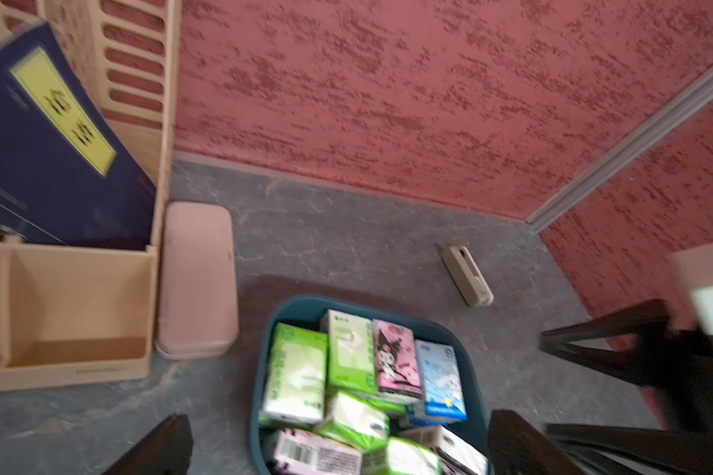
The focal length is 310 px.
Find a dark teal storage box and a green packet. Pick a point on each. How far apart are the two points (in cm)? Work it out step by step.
Dark teal storage box: at (302, 311), depth ≈ 32.4 cm
Green packet: at (404, 466), depth ≈ 25.5 cm
Difference in the image plane ≈ 14.0 cm
Depth difference = 32.4 - 25.5 = 6.9 cm
Distance = √(difference in the image plane² + depth difference²) = √(14.0² + 6.9²) = 15.6 cm
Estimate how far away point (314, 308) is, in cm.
32.8
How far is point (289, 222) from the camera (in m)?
0.453
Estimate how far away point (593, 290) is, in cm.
73.0
